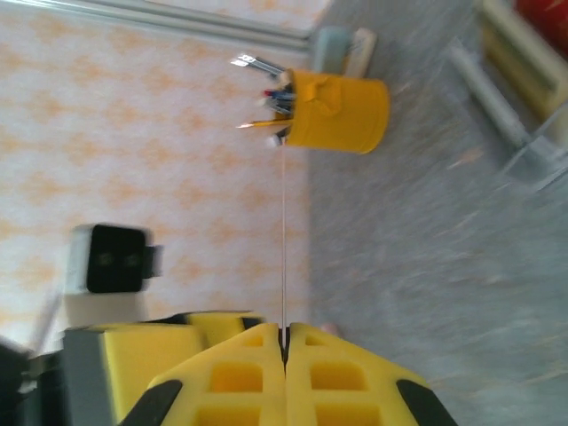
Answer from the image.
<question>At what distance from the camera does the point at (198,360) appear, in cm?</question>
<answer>7.0</answer>
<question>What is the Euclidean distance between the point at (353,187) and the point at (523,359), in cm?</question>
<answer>28.8</answer>
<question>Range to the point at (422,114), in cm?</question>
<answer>34.9</answer>
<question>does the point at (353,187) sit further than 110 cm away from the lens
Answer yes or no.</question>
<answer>no</answer>
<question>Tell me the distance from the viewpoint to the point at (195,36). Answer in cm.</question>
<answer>67.0</answer>
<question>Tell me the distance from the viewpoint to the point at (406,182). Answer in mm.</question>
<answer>372</answer>
